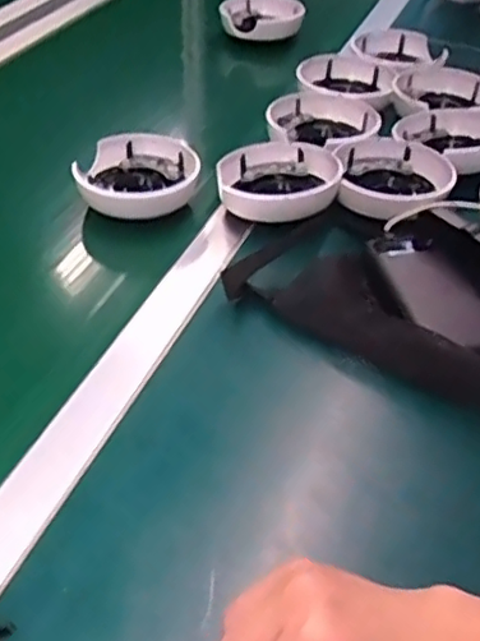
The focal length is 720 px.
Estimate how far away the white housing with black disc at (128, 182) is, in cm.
68.0
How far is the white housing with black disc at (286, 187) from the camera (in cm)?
67.2
